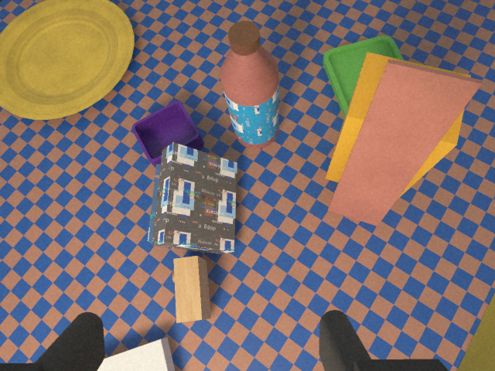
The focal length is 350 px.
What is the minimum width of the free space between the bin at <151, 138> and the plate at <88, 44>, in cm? 8.4 cm
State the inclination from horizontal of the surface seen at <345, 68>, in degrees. 0°
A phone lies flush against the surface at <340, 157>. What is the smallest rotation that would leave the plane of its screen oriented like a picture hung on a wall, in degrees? 0°
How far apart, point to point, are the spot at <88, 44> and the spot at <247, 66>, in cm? 37.0 cm
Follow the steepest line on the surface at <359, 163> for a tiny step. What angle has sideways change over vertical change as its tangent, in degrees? 13°
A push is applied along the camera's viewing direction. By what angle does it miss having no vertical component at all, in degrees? 70°
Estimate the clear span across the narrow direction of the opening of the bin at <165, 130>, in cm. 6.1 cm
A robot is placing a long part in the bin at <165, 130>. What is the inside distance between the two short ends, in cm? 7.0 cm
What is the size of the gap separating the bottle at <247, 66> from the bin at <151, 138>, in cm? 4.6 cm
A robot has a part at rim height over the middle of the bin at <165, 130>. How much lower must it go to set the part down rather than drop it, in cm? 2.8 cm
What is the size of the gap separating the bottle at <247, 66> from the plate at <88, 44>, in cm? 19.2 cm
